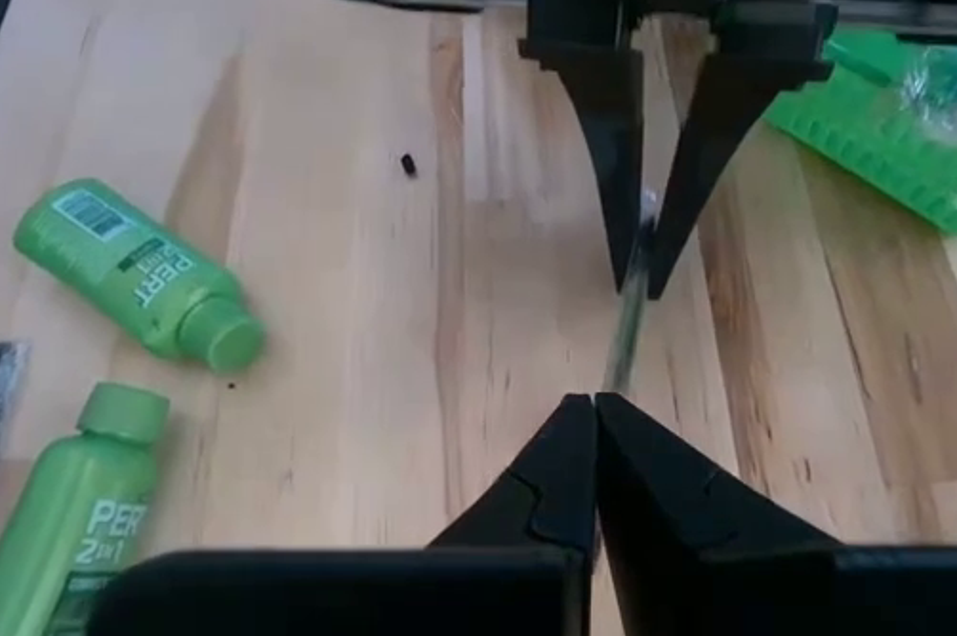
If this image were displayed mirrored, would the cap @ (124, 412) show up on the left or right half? Right.
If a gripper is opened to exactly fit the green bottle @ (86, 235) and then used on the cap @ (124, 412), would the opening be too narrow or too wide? Too wide.
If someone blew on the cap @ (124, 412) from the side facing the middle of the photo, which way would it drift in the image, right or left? Left.
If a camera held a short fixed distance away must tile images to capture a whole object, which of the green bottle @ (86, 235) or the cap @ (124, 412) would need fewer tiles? The cap.
